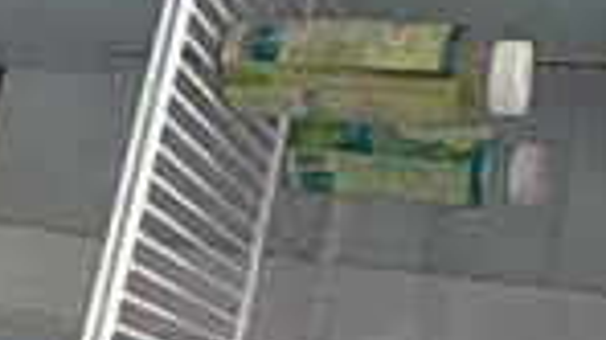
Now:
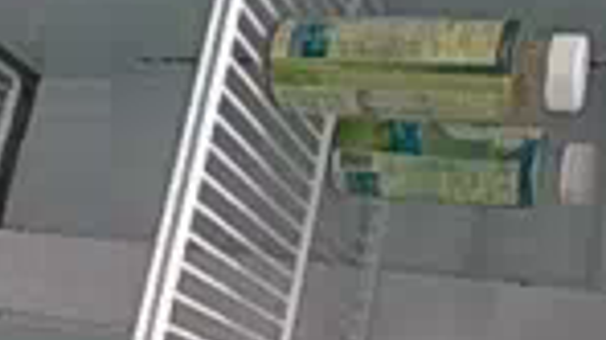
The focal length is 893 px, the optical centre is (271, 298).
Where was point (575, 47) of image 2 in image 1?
[518, 52]
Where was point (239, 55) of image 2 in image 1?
[189, 57]
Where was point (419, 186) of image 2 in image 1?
[367, 185]
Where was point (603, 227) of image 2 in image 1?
[558, 225]
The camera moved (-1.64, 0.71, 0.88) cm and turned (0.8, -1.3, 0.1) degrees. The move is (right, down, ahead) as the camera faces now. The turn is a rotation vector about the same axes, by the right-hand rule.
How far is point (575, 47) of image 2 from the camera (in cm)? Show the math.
Same point in image 1: (518, 52)
Lens distortion: small
Corrected for the turn = (518, 52) rotated by (-0.8, 1.3, -0.1) degrees = (539, 63)
Shift in x = 539 − 575 = -36 px
Pixels from centre = 539 − 271 = 268 px
Depth = (focal length × move right − pixels from centre × move ahead) ÷ shift = (893 × (-1.64) − 268 × 0.88) ÷ (-36) = (-1464.52 − 235.84) ÷ (-36) = -1700.36 ÷ (-36) = 47.2 cm
